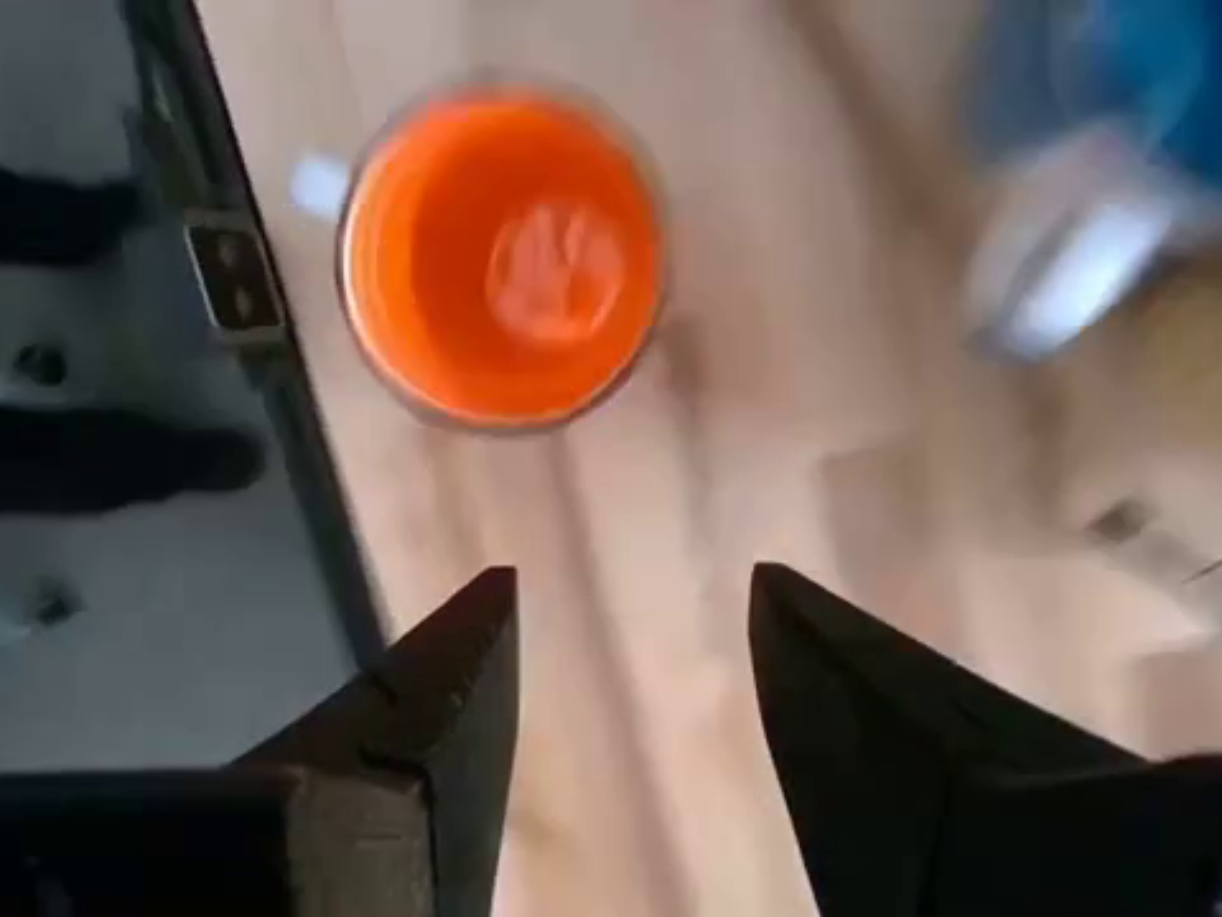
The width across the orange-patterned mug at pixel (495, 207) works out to 8 cm.
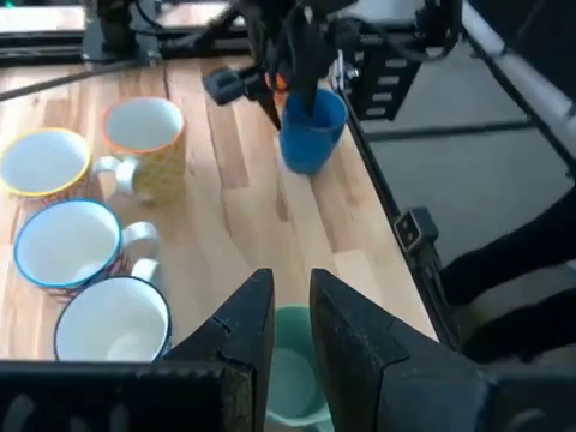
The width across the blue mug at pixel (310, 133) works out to 8 cm.
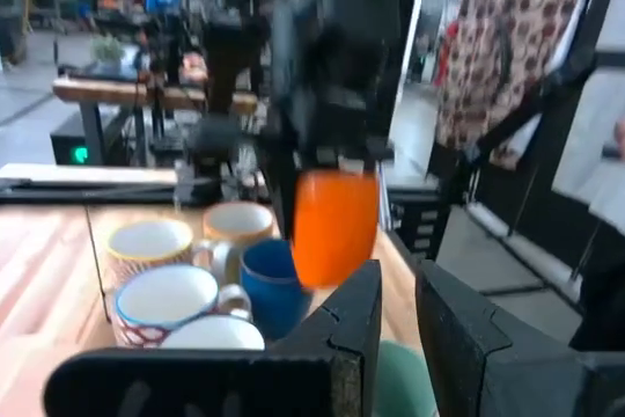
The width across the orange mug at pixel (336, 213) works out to 7 cm.
